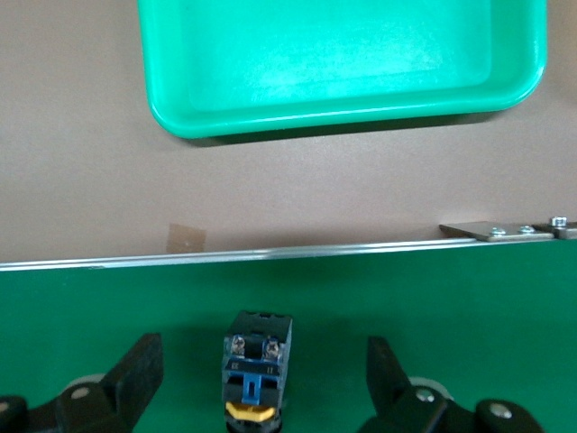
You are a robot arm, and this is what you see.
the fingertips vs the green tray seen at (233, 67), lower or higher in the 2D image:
lower
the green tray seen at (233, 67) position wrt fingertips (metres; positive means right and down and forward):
-0.030, -0.157, 0.105
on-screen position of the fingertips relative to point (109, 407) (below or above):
above
